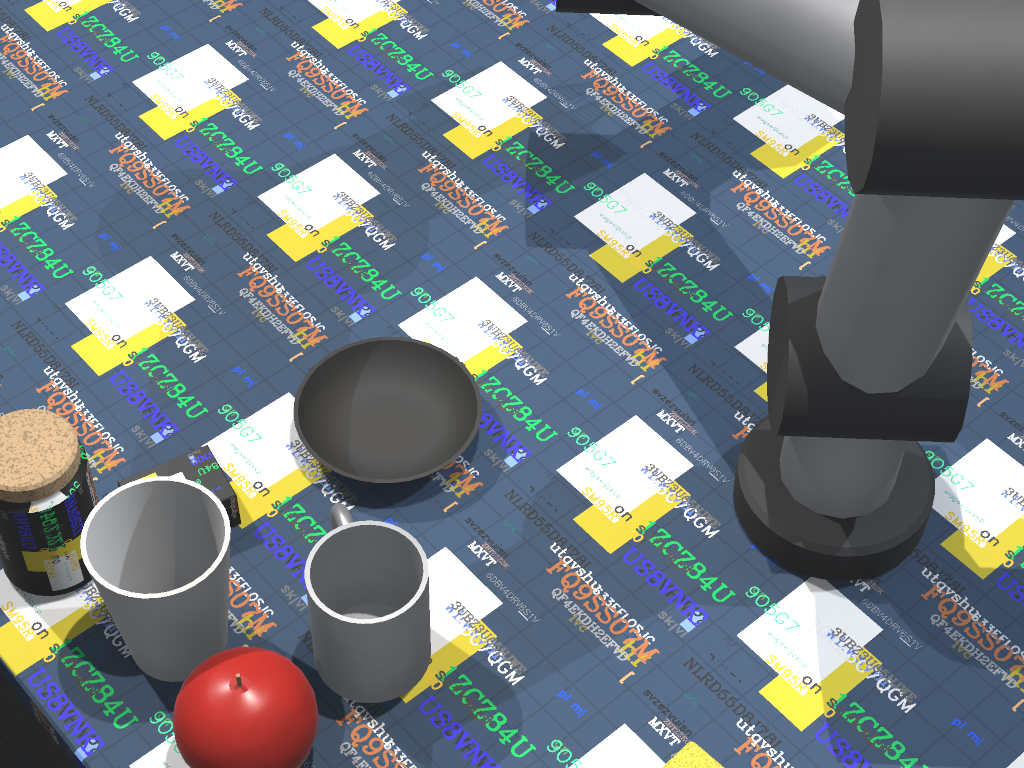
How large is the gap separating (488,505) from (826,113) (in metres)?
0.46

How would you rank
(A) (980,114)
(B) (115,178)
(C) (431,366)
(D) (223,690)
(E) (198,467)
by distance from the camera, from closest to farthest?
1. (A) (980,114)
2. (D) (223,690)
3. (E) (198,467)
4. (C) (431,366)
5. (B) (115,178)

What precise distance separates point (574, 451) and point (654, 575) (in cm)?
11.0

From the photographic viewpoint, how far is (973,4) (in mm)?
814

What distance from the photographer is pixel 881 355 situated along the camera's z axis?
101.7 centimetres

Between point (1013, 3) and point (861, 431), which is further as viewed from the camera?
point (861, 431)

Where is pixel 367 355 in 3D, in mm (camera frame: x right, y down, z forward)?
(-98, -19, 1265)

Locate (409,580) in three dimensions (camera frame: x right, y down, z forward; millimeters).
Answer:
(-62, 118, 1119)

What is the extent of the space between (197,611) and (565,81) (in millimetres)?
601

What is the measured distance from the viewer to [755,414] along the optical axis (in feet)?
4.14

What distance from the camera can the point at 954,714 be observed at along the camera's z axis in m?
1.12

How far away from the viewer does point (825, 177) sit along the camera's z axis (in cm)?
141.2

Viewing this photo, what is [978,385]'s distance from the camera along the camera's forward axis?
4.209 ft

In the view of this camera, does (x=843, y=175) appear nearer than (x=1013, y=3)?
No

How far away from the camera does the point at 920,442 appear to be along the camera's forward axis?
4.101 ft

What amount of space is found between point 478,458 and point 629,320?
0.535 feet

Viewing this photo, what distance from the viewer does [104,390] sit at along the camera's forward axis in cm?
126.7
